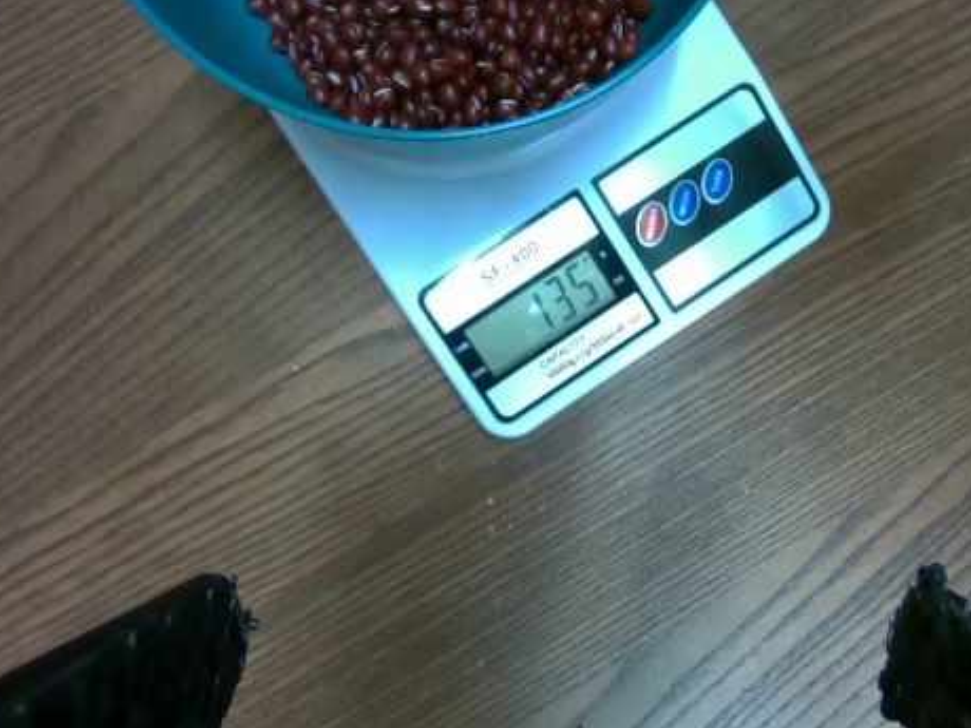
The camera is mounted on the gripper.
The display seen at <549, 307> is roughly 2.0 centimeters across.
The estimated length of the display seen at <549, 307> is 5.3 centimeters.
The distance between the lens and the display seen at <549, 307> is 24.7 centimeters.
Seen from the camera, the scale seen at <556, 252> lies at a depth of 24.3 centimeters.
